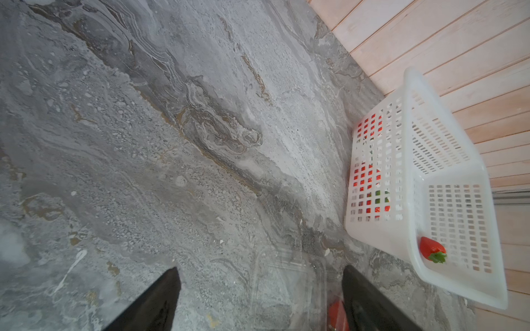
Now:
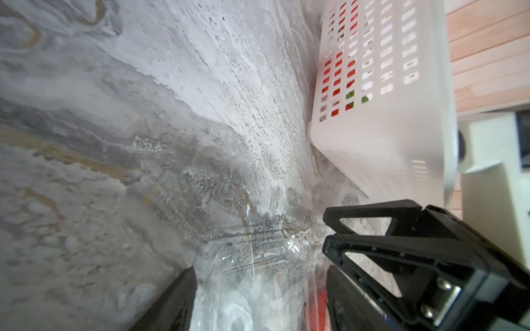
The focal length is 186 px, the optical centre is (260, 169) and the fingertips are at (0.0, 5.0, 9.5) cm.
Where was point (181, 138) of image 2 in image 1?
[275, 181]
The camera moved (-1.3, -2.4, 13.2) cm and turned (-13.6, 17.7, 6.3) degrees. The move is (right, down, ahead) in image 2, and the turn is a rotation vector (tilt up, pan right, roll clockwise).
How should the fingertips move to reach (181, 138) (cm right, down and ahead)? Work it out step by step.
Match in image 1: (275, 181)
Lens distortion: small
Without the rotation = (275, 181) rotated by (13.6, -17.7, -6.3) degrees = (215, 137)
Shift in x = 215 - 181 = 34 px
Pixels from centre = 215 - 260 = -45 px
Depth = (focal length * move right - pixels from centre * move ahead) / shift = (186 * (-1.3) - (-45) * 13.2) / 34 = (-241.8 - (-594)) / 34 = 352.2 / 34 = 10.4 cm
Right of the camera = (x - centre x) * depth / focal length = (181 - 260) * 10.4 / 186 = -4.4 cm
Down from the camera = (y - centre y) * depth / focal length = (138 - 169) * 10.4 / 186 = -1.7 cm
Offset = (right, down, depth) - fingertips = (-4.4, -1.7, 10.4) - (0.0, 5.0, 9.5) = (-4.4, -6.7, 0.9) cm
If I closed now, would that point be between the fingertips? no
